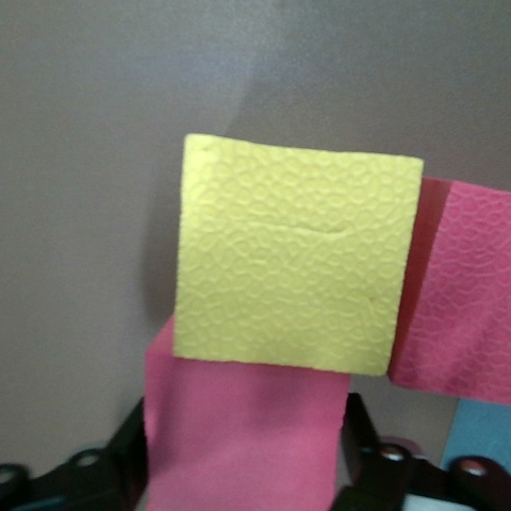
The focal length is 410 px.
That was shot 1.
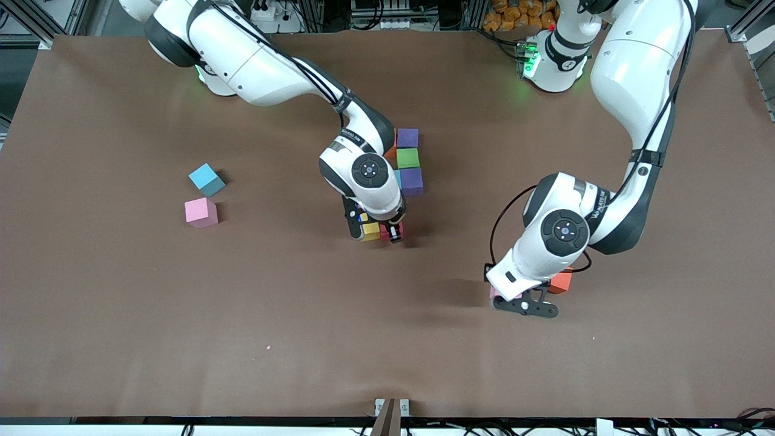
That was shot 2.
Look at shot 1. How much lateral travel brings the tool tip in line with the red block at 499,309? 0.070 m right
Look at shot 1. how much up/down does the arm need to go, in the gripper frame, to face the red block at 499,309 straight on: 0.052 m up
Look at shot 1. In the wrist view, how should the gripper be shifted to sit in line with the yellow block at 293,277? 0.014 m right / 0.061 m up
